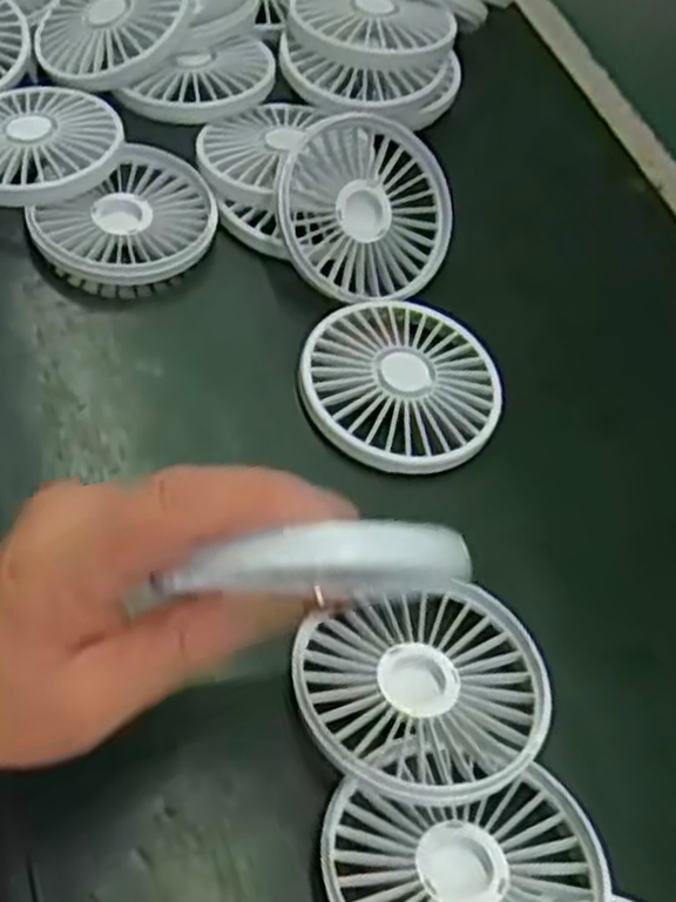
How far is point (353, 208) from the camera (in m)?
0.447
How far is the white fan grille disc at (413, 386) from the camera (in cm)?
41.5
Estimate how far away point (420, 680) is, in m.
0.324
